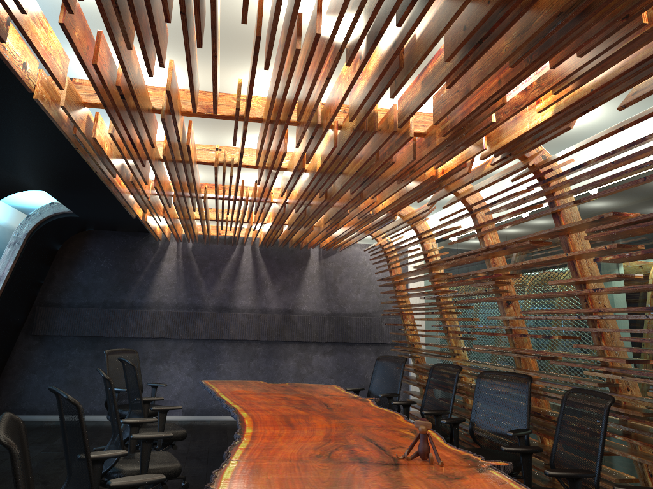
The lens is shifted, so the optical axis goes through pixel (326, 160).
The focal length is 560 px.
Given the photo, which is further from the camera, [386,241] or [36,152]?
[386,241]

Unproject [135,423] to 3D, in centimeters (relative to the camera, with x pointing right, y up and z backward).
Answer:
(-155, -213, -452)

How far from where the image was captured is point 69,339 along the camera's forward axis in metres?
9.26

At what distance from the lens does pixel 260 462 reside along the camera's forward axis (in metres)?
3.27

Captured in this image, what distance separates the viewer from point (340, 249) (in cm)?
1025

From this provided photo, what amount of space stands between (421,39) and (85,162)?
384 centimetres

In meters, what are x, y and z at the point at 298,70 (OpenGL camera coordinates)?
(-0.17, 0.53, -3.27)

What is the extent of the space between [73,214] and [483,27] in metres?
7.43

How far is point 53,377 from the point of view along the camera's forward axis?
9.07 m

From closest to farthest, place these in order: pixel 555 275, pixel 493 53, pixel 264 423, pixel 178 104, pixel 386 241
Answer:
pixel 493 53
pixel 178 104
pixel 264 423
pixel 555 275
pixel 386 241

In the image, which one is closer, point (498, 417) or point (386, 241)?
point (498, 417)

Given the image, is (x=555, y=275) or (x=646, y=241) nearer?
(x=646, y=241)

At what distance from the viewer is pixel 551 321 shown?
642cm

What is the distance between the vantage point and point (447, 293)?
6.84 m

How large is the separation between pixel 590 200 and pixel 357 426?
255 centimetres

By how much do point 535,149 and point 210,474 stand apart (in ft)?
15.9

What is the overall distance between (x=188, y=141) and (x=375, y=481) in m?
2.67

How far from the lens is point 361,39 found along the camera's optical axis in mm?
2654

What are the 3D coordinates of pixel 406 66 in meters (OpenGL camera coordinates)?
(0.44, 0.51, -3.05)

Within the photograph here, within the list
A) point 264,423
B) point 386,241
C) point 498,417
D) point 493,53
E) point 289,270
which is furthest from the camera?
point 289,270

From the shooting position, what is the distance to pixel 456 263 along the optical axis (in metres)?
6.22

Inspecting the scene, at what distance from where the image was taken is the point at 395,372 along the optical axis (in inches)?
280

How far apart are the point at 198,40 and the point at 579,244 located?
3.39 m
